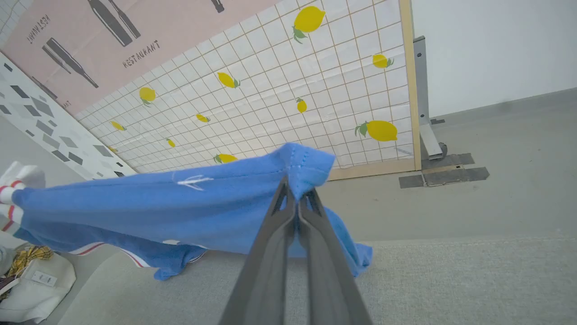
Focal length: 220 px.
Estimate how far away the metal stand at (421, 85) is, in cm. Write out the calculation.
Physical size ≈ 36.3 cm
Endpoints: (414, 39), (434, 158)
Size in the image = √((434 − 414)² + (158 − 39)²) = 121 px
Depth = focal length × physical size ÷ size in the image = 220 × 36.3 ÷ 121 = 66.0 cm
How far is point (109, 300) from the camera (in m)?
0.429
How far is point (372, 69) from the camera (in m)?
0.549
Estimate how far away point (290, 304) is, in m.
0.281
